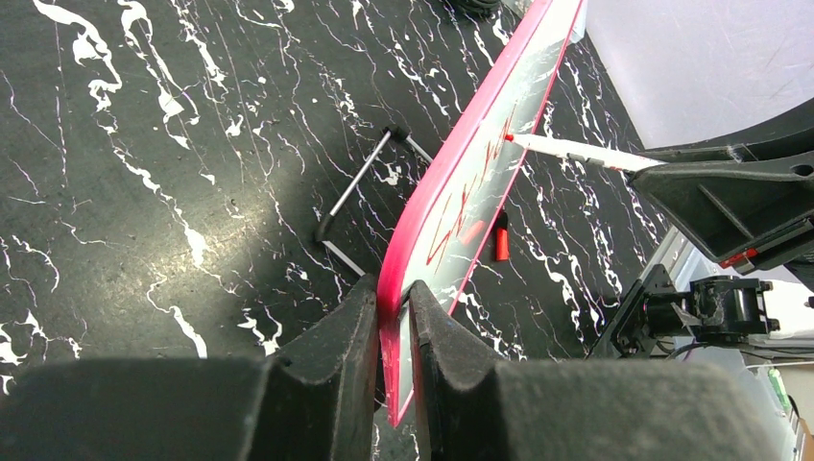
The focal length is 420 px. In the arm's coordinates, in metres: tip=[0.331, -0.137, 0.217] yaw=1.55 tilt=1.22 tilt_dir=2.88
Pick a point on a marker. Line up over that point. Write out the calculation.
Marker: at (611, 158)
Where the gripper would land: (247, 318)
Offset right in the picture: about 0.135 m
Offset up in the picture: about 0.080 m
Picture right, in the arm's axes = (cos(yaw), sin(yaw)) = (cos(1.55), sin(1.55)) = (0.021, 1.000)
Picture up, in the arm's axes = (-sin(yaw), cos(yaw)) = (-1.000, 0.021)
Move = offset right * picture right + offset up * picture up = 0.135 * (0.021, 1.000) + 0.080 * (-1.000, 0.021) = (-0.077, 0.137) m
Target = tip + move = (0.331, -0.137) + (-0.077, 0.137) = (0.254, 0.000) m
Distance to move = sqrt((-0.077)^2 + 0.137^2) = 0.157 m
Already lined up (within 0.02 m)? 0.157 >= 0.02, so no
